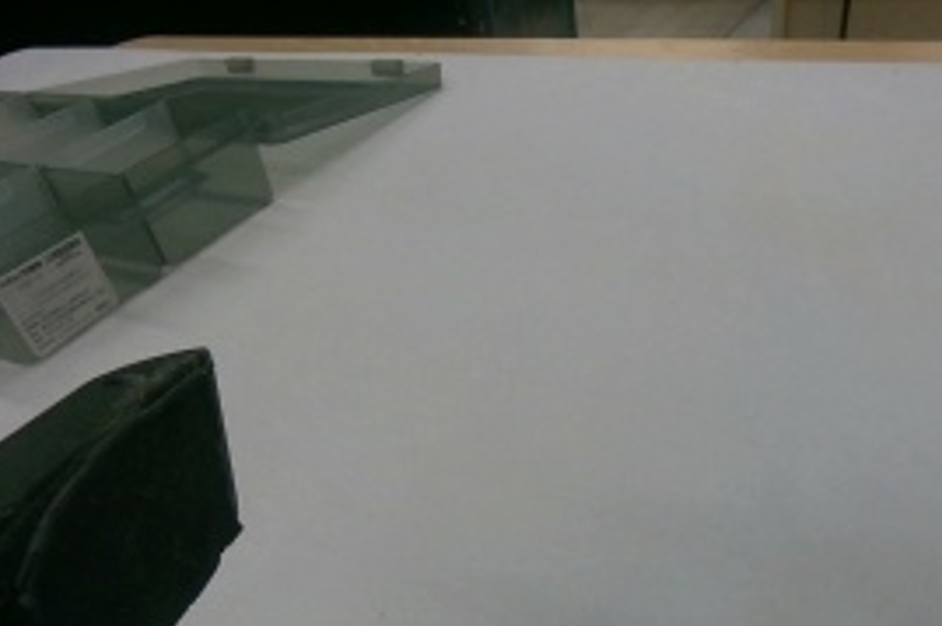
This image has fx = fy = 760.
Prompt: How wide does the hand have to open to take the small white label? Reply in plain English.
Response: Width-wise, the small white label comes in at 31 mm.

